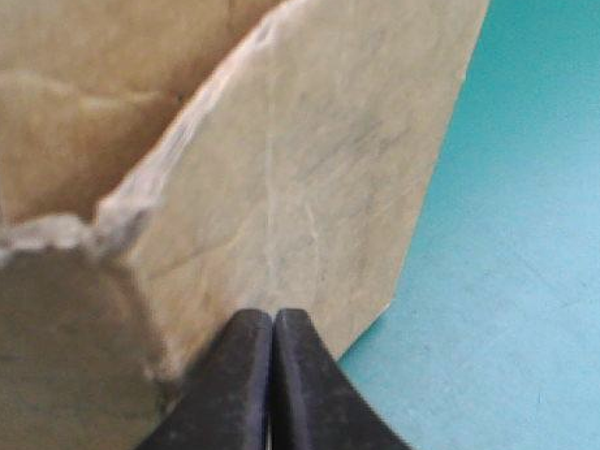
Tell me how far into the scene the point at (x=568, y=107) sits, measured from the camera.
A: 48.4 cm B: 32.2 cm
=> B
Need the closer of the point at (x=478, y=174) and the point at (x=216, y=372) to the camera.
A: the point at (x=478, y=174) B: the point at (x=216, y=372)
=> B
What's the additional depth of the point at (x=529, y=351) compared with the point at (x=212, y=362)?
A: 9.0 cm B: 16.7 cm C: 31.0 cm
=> B
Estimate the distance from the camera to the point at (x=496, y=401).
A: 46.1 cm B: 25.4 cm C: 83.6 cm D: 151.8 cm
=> B
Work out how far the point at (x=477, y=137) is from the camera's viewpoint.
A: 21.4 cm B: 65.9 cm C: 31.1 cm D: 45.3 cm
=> C
